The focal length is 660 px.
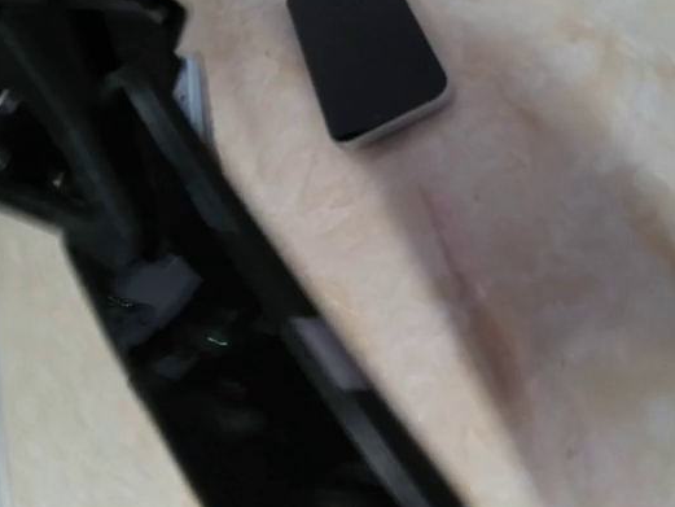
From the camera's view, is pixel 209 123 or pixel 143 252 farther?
pixel 209 123

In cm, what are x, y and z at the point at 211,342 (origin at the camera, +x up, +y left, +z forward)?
(-2.1, 3.0, 15.7)

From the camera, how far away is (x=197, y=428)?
163 millimetres

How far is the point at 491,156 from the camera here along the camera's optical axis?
31.7 cm

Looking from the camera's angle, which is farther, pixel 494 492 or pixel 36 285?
pixel 36 285

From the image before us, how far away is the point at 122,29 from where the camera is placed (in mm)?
190

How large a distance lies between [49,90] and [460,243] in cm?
19.6

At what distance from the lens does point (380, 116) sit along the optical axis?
342mm

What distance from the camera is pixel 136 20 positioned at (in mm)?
196

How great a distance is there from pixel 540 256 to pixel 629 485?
10.5cm

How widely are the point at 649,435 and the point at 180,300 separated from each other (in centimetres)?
18.6

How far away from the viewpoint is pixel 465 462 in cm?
26.3

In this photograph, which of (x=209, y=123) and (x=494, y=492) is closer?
(x=494, y=492)

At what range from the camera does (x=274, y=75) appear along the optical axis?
16.01 inches

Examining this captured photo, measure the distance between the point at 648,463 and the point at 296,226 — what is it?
0.678 ft

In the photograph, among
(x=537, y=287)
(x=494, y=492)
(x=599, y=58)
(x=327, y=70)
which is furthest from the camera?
(x=327, y=70)

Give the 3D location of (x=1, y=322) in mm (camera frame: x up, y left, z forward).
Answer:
(-47, 229, 424)

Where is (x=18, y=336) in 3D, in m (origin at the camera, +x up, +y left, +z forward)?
(-0.054, 0.210, 0.409)

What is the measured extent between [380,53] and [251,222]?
9.58 inches

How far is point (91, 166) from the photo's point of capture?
165mm

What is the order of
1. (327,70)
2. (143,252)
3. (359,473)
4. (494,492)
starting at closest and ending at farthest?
(359,473) → (143,252) → (494,492) → (327,70)

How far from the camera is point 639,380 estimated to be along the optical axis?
0.25 metres

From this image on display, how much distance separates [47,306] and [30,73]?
0.28 metres
